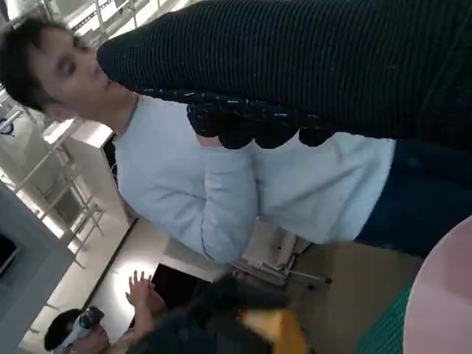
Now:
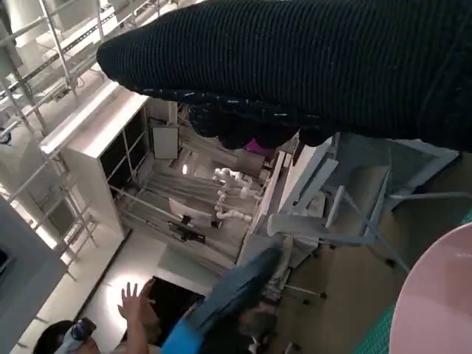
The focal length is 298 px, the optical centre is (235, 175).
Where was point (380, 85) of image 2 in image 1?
on the gripper
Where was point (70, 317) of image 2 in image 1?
[79, 304]
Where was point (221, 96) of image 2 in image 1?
on the gripper
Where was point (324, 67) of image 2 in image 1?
on the gripper
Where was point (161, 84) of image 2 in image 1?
on the gripper
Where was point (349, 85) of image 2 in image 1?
on the gripper
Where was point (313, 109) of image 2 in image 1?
on the gripper
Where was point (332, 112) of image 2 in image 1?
on the gripper
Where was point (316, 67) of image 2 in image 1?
on the gripper
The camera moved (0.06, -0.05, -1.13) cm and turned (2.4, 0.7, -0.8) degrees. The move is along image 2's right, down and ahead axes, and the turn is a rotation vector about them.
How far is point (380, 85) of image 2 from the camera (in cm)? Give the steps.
Same point in image 1: it moves with the camera, so can't triangulate
Depth by eye ≈ 6.8 cm
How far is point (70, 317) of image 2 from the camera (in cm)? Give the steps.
Same point in image 1: (79, 304)
Lens distortion: small
Without the rotation = (79, 304) rotated by (-2.4, -0.7, 0.8) degrees = (69, 318)
Disparity in x = 69 - 70 = -1 px, too small to triangulate
Depth by eye ≈ 370.2 cm
